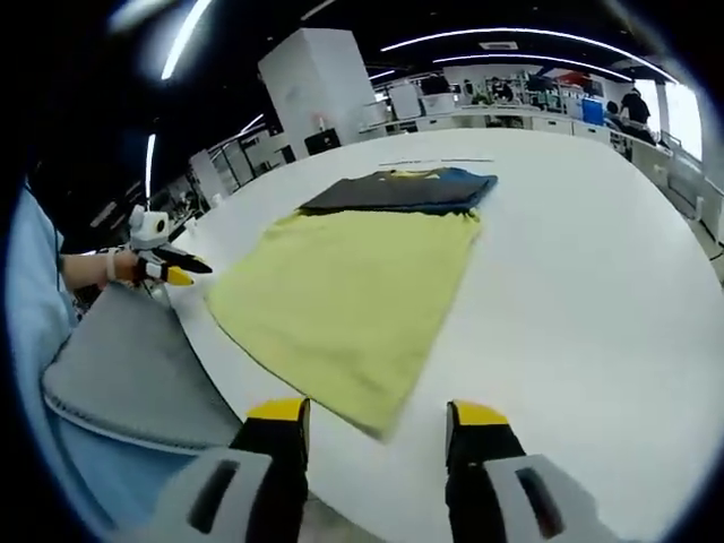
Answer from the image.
Between the spot at pixel 343,290 and the spot at pixel 438,172, what's the distance? In cm, please. Reply in plain English. The distance is about 31.1 centimetres.
Between the spot at pixel 507,467 and the spot at pixel 434,313, what's the distance? In cm, please. Reply in plain English. The distance is about 12.3 centimetres.
Between the spot at pixel 553,414 and the spot at pixel 246,191, what's the distance? In cm, please. Reply in plain English. The distance is about 152.6 centimetres.
The spot at pixel 246,191 and the spot at pixel 343,290: which of them is farther from the lens? Reply in plain English. It's the spot at pixel 246,191.
depth from camera for the spot at pixel 507,467
In cm, please. Reply in plain English. Close to 4.9 centimetres.
Let me know the depth of the spot at pixel 553,414. In cm, please. Reply in plain English. 8.9 centimetres or so.
Please compare the spot at pixel 434,313 and the spot at pixel 215,285 and say which is nearer to the camera. Reply in plain English. I'd say the spot at pixel 434,313.
How far away from the viewer does the spot at pixel 438,172 sit? In cm, please. Reply in plain English. 38.8 centimetres.
